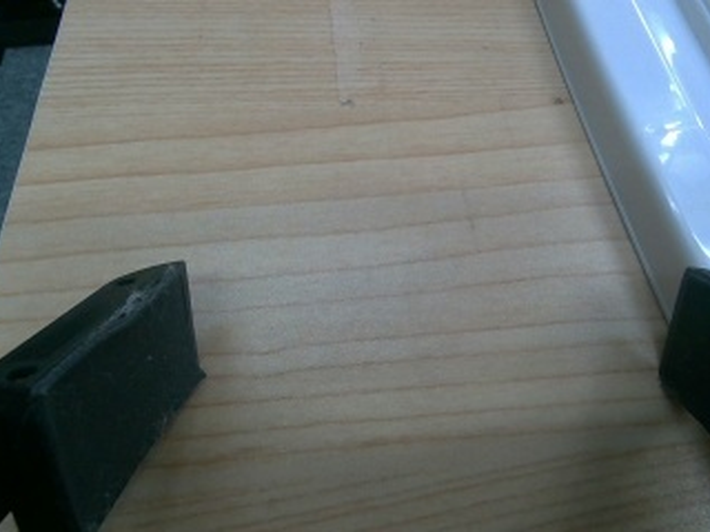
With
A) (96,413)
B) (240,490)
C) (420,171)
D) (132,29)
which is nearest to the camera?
(96,413)

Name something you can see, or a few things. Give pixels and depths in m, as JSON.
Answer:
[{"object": "white lid", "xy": [691, 123], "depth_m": 0.117}]

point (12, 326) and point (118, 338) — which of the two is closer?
point (118, 338)

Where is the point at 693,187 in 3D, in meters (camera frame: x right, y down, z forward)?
(0.080, -0.019, 0.109)

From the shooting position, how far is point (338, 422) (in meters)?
0.095

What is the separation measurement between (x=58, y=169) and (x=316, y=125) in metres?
0.065

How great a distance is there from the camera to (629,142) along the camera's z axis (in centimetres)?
11.5

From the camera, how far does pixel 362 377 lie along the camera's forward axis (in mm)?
99

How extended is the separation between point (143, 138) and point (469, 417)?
0.344 ft

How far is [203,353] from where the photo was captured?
103mm

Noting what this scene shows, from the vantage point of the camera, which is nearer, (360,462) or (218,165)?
(360,462)

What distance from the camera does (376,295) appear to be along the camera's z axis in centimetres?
10.6

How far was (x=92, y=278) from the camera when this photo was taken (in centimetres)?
11.1

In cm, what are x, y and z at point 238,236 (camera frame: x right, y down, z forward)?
(-2.7, -0.7, 11.4)

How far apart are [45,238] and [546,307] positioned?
11.5 centimetres

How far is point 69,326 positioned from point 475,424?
0.235 ft

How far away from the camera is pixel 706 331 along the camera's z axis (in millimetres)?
75

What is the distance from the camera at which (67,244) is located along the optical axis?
0.115 m
